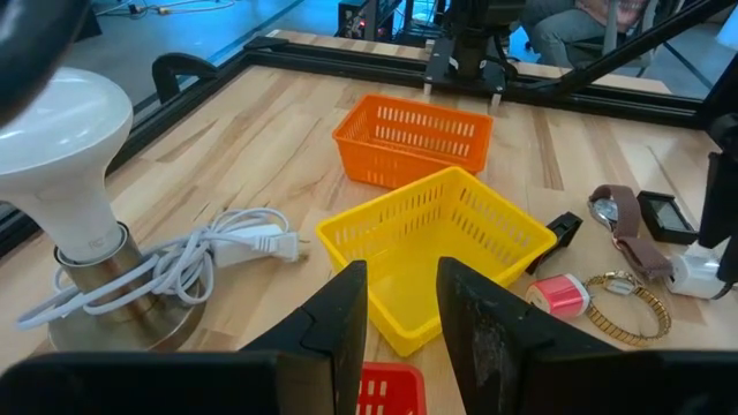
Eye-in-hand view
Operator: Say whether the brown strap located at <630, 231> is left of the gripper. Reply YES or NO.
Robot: NO
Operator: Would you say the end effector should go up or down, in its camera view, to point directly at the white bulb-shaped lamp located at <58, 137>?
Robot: up
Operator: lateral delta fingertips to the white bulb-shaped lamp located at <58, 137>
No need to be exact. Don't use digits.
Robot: left fifteen centimetres
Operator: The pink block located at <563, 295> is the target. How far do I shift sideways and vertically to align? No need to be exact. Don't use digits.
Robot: right thirteen centimetres, down ten centimetres
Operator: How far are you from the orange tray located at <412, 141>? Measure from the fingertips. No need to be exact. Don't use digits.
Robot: thirty-seven centimetres
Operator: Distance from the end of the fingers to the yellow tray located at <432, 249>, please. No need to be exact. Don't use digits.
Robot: twenty-four centimetres
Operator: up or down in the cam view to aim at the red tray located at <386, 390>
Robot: down
